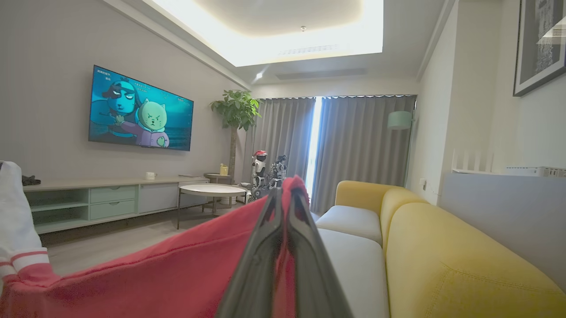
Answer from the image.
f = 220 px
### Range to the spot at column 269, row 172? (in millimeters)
I'd say 4015 millimeters.

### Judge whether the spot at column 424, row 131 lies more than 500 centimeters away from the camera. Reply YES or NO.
NO.

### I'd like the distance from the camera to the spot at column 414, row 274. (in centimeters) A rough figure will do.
63 centimeters from the camera.

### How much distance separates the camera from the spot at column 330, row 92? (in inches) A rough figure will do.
It's about 150 inches away.

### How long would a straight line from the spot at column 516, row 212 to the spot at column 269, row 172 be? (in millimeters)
It comes to 3492 millimeters.

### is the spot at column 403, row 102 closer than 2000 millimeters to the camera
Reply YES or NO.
NO.

